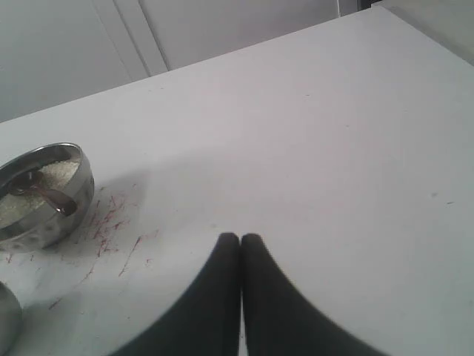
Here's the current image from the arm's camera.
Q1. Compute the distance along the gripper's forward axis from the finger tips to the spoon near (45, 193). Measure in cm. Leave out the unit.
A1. 22.8

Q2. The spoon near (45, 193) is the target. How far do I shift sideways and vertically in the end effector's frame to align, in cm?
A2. left: 18.5 / down: 8.2

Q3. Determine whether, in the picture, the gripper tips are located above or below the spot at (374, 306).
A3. above

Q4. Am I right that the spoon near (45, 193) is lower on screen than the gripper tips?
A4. no

